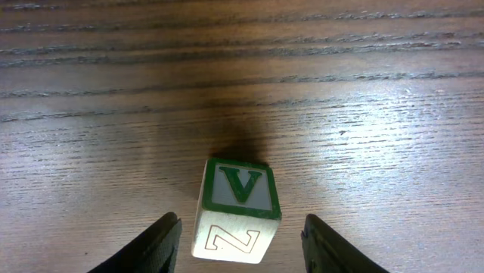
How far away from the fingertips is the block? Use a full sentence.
The gap from the gripper tips to the block is around 8 mm.

